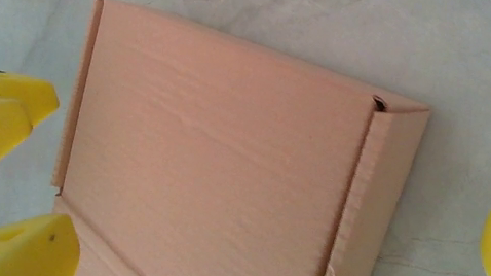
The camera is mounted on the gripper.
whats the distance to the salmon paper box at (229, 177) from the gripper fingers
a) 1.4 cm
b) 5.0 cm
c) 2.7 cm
b
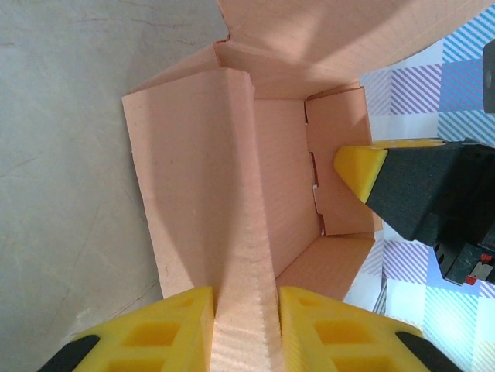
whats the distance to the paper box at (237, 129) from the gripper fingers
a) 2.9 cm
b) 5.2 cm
b
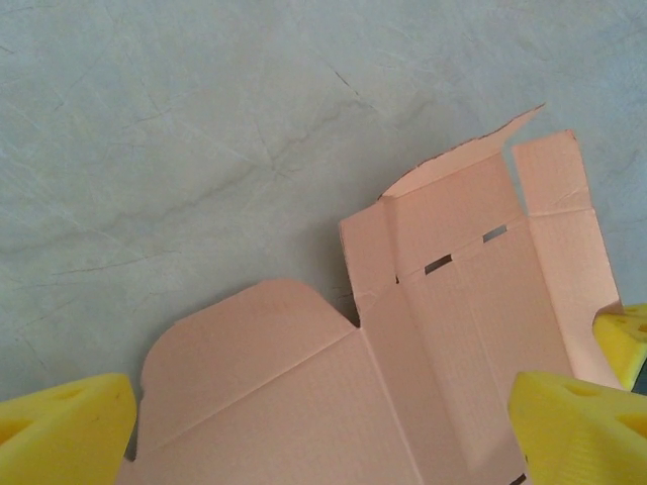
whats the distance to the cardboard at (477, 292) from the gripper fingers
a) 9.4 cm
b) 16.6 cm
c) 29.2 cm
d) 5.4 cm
b
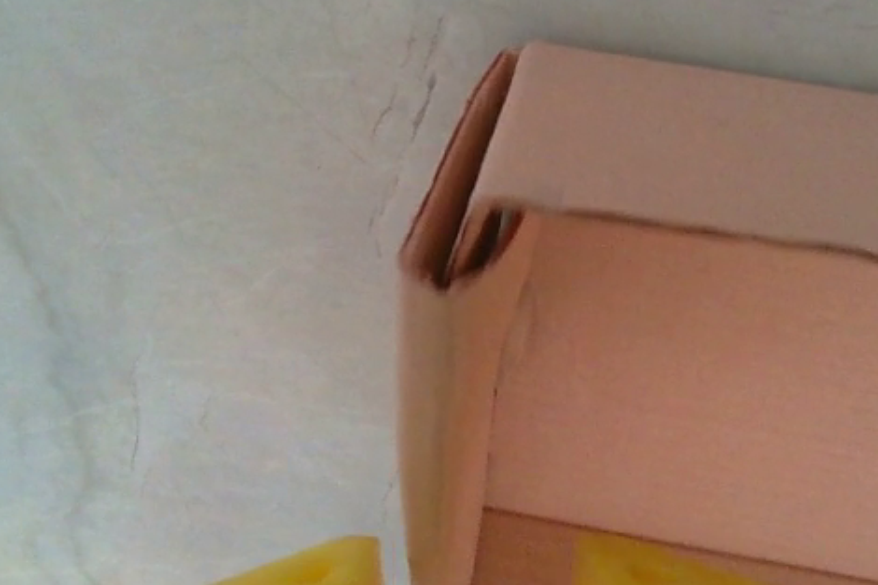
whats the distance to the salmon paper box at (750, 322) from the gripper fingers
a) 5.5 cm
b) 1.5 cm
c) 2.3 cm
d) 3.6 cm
a
